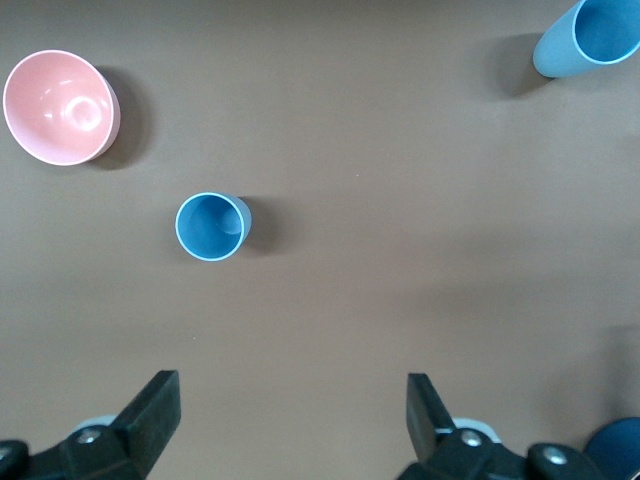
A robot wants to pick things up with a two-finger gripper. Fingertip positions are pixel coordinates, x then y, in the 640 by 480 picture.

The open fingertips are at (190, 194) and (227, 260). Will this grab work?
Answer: Yes

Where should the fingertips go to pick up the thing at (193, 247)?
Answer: [[198, 189], [232, 258]]

